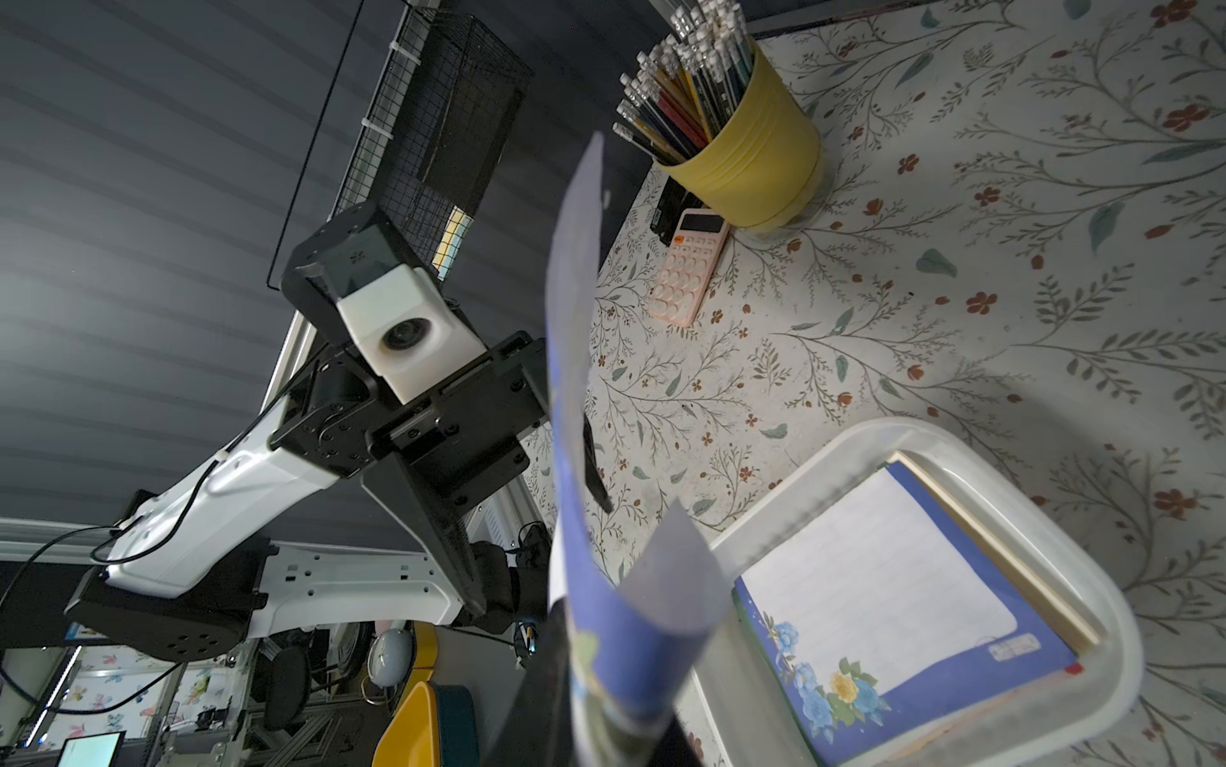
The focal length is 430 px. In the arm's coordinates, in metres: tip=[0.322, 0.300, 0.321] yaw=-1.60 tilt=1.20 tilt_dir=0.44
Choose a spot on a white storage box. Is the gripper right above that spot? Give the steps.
White storage box: pixel (1057, 707)
Where the gripper would land: (963, 635)
Error right in the image ≈ 0.030 m
Error up in the image ≈ -0.031 m
Image right, in the arm's axes = (cos(yaw), sin(yaw)) = (cos(-1.60), sin(-1.60)) = (-0.029, -1.000)
Image up, in the arm's axes = (-sin(yaw), cos(yaw)) = (1.000, -0.029)
Move = error right × image right + error up × image up = 0.030 × (-0.029, -1.000) + (-0.031) × (1.000, -0.029) = (-0.032, -0.029) m
Target = tip + move = (0.322, 0.300) + (-0.032, -0.029) = (0.290, 0.271) m
Distance to move = √((-0.032)² + (-0.029)²) = 0.043 m
Lined up (within 0.02 m)? 0.043 ≥ 0.02, so no
